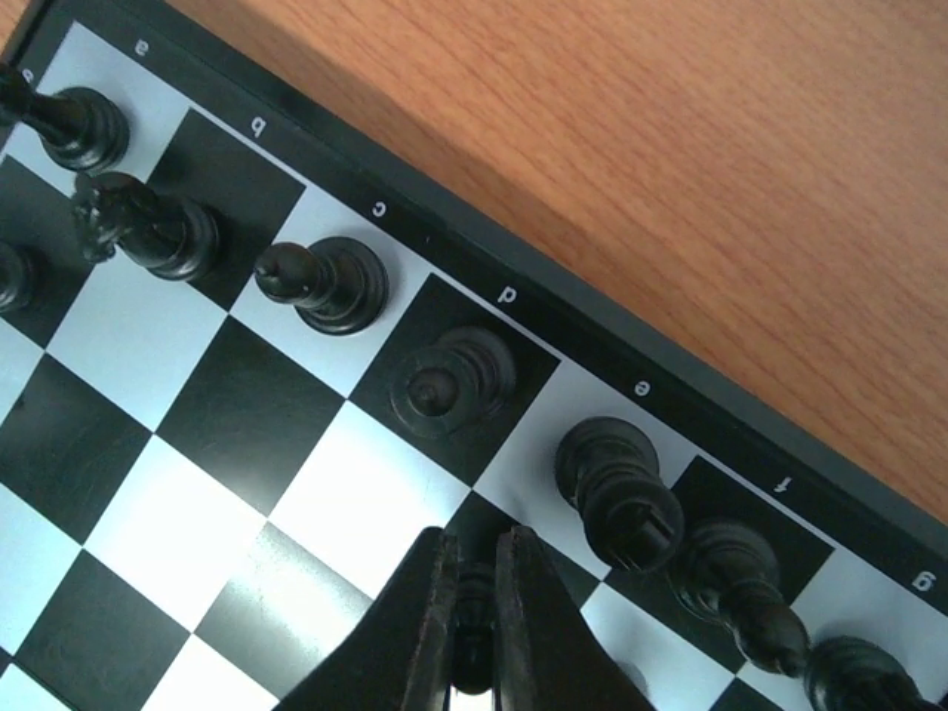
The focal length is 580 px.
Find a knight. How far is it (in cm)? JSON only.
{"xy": [150, 230], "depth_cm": 10.5}
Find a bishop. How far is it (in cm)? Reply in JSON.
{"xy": [326, 283], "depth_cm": 9.7}
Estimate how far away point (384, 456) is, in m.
0.119
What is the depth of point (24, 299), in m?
0.126
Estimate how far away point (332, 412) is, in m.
0.120
